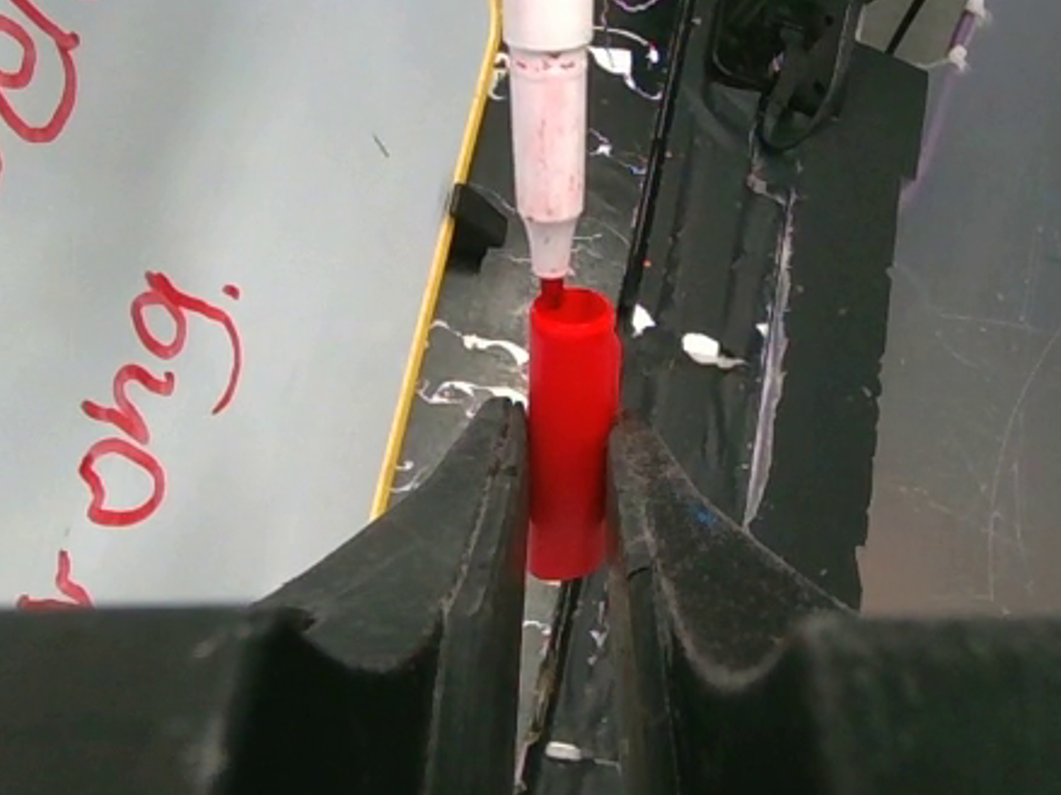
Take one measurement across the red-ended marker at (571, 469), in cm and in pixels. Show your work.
Real size ~ 4.1 cm
Endpoints: (569, 579), (576, 289)
Size in pixels = sqrt((576 - 569)**2 + (579 - 289)**2) = 290 px
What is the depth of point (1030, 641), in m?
0.033
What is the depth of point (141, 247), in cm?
25.1
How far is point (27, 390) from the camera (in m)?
0.222
